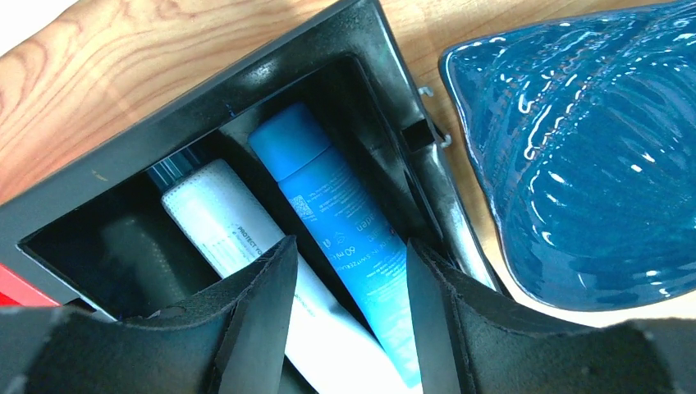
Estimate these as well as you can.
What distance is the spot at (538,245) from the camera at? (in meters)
0.188 m from the camera.
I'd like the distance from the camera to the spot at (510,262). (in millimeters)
Maybe 179 mm.
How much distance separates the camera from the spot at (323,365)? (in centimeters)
About 17.7 cm.
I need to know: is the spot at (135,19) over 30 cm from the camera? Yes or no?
No
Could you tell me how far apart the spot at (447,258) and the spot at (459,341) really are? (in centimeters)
About 4.1 cm apart.
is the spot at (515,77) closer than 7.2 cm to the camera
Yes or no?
No
